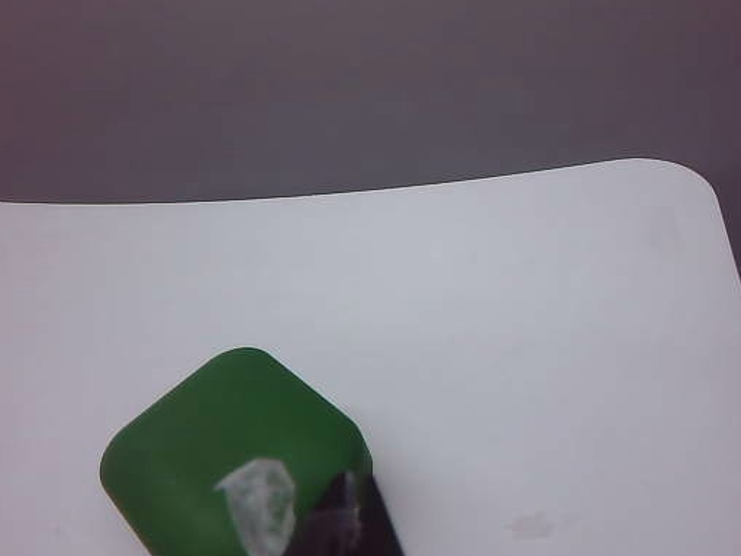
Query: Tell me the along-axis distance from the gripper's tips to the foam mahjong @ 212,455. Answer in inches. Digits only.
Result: 4.5
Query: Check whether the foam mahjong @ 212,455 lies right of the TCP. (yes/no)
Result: no
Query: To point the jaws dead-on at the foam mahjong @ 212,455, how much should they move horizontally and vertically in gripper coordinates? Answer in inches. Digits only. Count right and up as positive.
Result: (-2.9, -5.3)
